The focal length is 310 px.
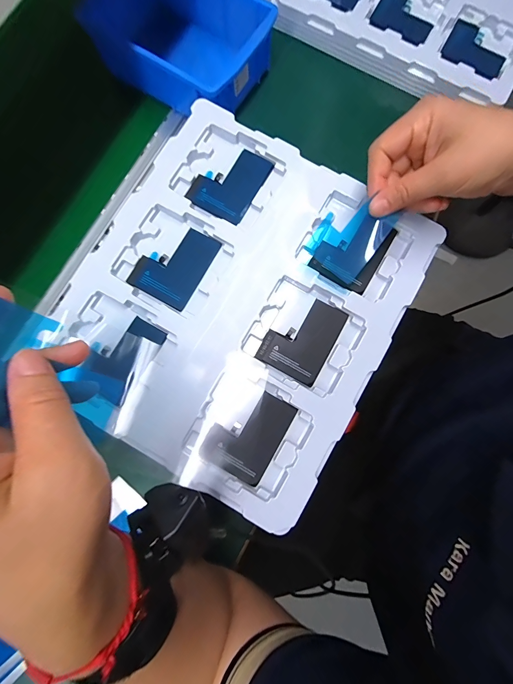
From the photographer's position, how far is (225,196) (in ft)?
0.986

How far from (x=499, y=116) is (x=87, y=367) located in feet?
1.226

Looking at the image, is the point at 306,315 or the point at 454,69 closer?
the point at 306,315

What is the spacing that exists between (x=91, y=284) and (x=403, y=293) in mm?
286

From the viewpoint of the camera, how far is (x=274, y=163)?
0.304 meters

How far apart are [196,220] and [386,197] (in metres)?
0.169

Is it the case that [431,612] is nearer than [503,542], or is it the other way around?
[503,542]

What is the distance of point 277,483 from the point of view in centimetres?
26.0

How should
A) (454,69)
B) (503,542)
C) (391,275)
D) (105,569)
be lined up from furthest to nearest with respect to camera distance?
(454,69)
(391,275)
(503,542)
(105,569)

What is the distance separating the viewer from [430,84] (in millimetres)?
379

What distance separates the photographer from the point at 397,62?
377mm

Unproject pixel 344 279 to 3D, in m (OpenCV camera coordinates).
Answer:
(0.084, -0.060, 0.291)

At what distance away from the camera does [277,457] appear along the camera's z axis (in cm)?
26.8

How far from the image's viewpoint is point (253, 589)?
282mm

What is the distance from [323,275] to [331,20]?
0.350 meters

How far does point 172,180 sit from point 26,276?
1.198 feet

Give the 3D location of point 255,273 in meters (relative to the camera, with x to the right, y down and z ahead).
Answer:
(-0.001, -0.064, 0.285)

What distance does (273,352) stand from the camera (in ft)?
0.915

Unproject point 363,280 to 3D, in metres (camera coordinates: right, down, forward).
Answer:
(0.102, -0.058, 0.291)

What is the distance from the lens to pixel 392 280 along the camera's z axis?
285mm

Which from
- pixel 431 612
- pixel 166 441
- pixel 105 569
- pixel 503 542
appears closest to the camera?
pixel 105 569

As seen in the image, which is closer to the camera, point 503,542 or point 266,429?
point 503,542

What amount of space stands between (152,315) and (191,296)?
0.039m
